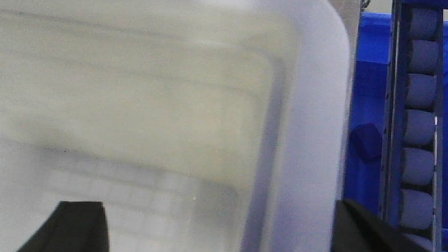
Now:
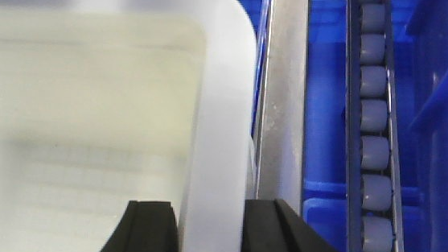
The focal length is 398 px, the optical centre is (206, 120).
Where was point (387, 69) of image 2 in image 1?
[434, 117]
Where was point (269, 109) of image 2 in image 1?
hidden
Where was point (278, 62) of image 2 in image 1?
hidden
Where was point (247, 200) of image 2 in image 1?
on the gripper
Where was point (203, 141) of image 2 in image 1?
moved
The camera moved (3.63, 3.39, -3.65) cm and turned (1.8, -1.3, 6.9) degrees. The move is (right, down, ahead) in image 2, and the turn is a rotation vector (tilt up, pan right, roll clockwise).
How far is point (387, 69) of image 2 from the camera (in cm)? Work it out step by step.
Match in image 1: (434, 117)
Lens distortion: small
Without the rotation = (434, 117) rotated by (-1.8, 1.3, -6.9) degrees = (445, 101)
Shift in x = 445 - 387 = 58 px
Pixels from centre = 445 - 206 = 239 px
Depth = (focal length * move right - pixels from centre * move ahead) / shift = (398 * 3.63 - 239 * (-3.65)) / 58 = (1444.74 - (-872.35)) / 58 = 2317.09 / 58 = 39.9 cm
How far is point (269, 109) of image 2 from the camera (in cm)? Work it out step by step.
Match in image 1: hidden, so can't triangulate
Depth by eye ≈ 36.5 cm
